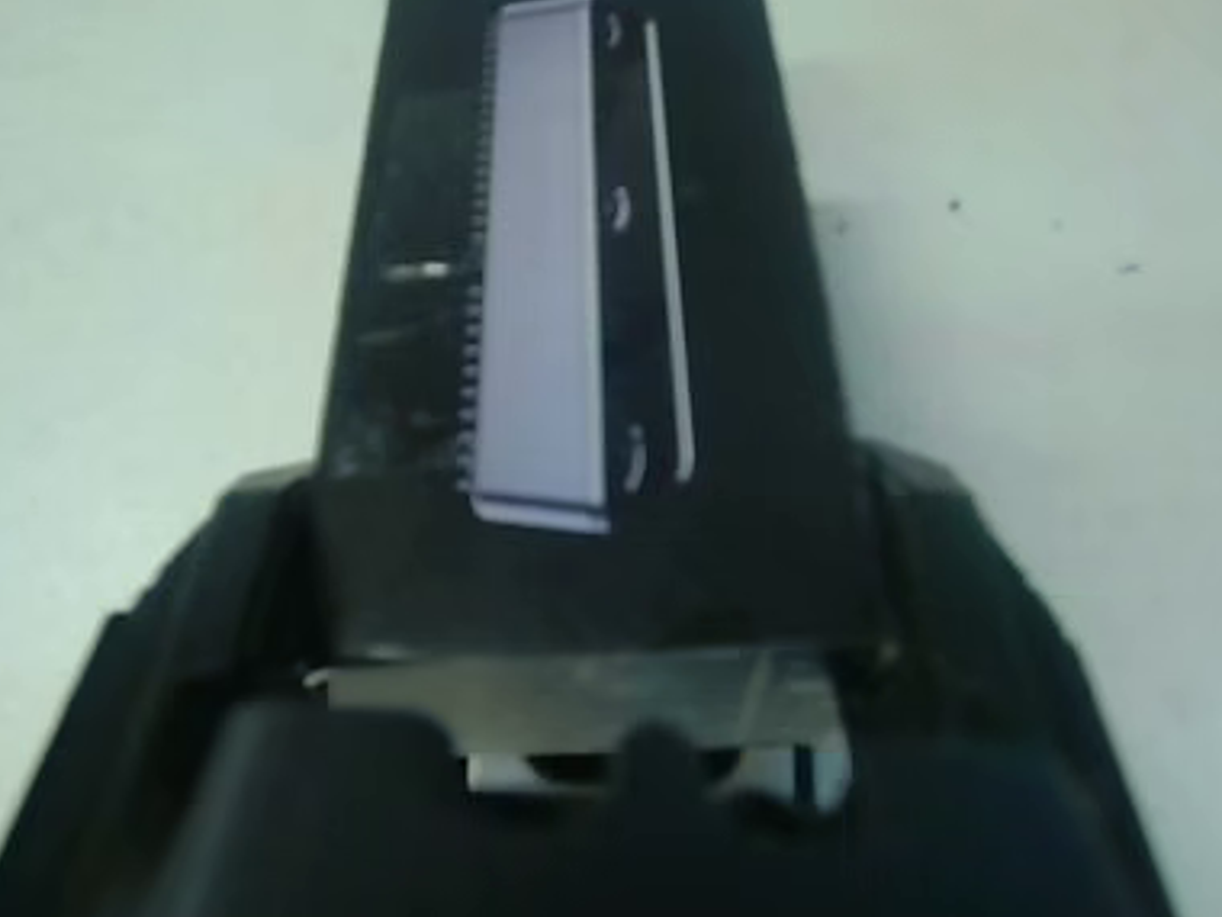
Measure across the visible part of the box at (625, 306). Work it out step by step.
True size ~ 5.3 cm
Opposite edges: (343, 321), (821, 297)
Apparent size = sqrt((821 - 343)**2 + (321 - 297)**2) = 479 px
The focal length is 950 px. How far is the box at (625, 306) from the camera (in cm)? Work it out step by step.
Depth = focal length * true size / apparent size = 950 * 5.3 / 479 = 10.5 cm
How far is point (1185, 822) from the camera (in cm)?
14.2
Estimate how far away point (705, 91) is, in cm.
12.1
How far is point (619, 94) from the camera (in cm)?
12.2
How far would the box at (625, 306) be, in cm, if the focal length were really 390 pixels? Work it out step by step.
Depth = focal length * true size / apparent size = 390 * 5.3 / 479 = 4.3 cm
